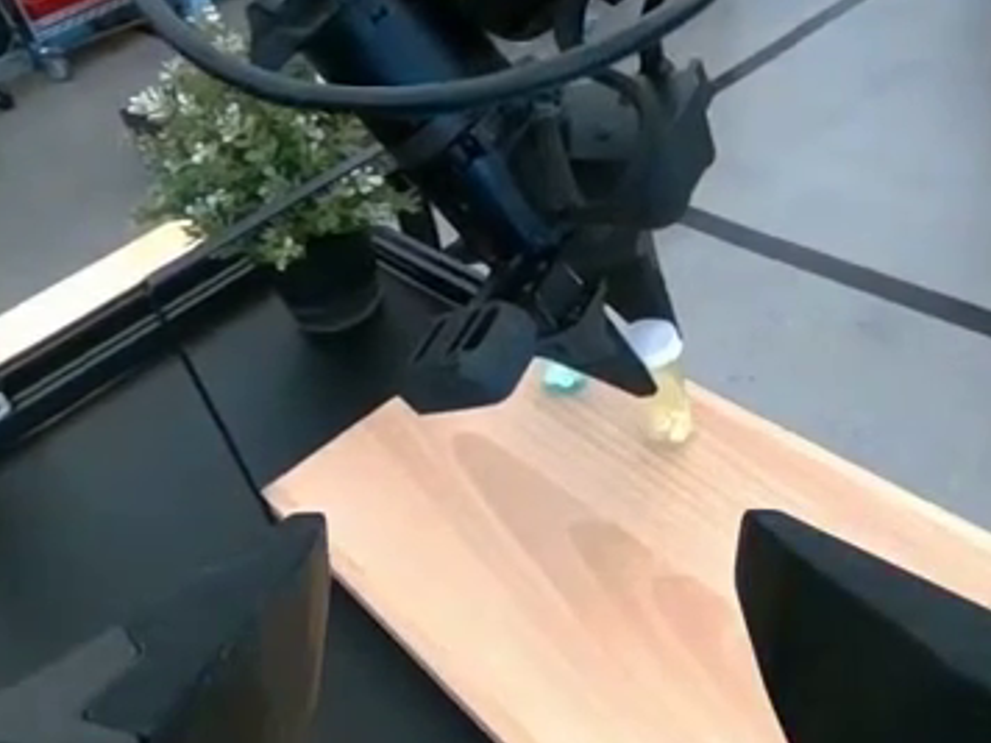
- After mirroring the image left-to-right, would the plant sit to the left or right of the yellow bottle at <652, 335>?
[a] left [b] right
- b
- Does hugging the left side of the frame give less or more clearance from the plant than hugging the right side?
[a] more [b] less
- b
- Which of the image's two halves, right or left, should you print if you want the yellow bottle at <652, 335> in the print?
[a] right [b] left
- a
